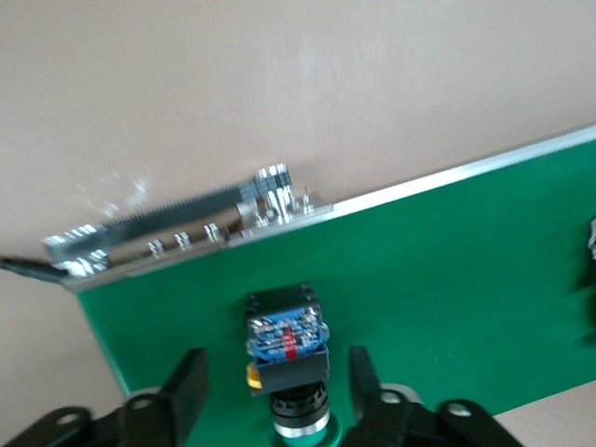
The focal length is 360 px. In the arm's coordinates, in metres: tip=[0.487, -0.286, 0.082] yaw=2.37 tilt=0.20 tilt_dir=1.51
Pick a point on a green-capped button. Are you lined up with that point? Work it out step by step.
Green-capped button: at (286, 346)
Where the gripper would land: (278, 363)
Offset right in the image ≈ 0.004 m
Offset up in the image ≈ 0.007 m
Image right, in the arm's axes = (cos(yaw), sin(yaw)) = (cos(2.37), sin(2.37)) = (-0.717, 0.697)
Image up, in the arm's axes = (-sin(yaw), cos(yaw)) = (-0.697, -0.717)
Move = offset right × image right + offset up × image up = 0.004 × (-0.717, 0.697) + 0.007 × (-0.697, -0.717) = (-0.008, -0.002) m
Goal = tip + move = (0.487, -0.286) + (-0.008, -0.002) = (0.479, -0.288) m
Length of the move = √((-0.008)² + (-0.002)²) = 0.008 m
Lined up (within 0.02 m)? 0.008 < 0.02, so yes
